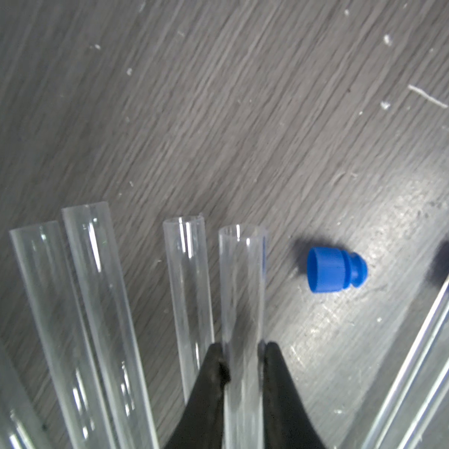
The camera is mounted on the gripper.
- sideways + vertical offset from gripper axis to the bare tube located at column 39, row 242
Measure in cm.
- The alignment correction needed for the bare tube located at column 39, row 242 in the gripper's own frame is 8 centimeters to the left and 3 centimeters up.
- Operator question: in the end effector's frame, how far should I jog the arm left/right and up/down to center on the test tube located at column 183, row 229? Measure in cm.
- Move 2 centimeters to the left and 4 centimeters up.
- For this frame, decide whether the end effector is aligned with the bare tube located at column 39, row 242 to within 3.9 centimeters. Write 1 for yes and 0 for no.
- 0
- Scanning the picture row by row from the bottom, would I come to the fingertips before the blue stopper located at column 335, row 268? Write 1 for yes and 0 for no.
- 1.
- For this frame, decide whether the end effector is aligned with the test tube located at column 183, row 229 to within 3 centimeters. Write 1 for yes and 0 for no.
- 0
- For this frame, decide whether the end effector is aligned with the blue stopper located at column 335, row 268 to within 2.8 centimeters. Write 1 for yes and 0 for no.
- 0
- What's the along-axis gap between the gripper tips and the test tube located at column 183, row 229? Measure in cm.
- Something like 3 centimeters.
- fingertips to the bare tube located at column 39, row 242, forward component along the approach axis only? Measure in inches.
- Something like 1 inch.
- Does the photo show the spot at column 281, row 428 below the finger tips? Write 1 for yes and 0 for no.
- 1.
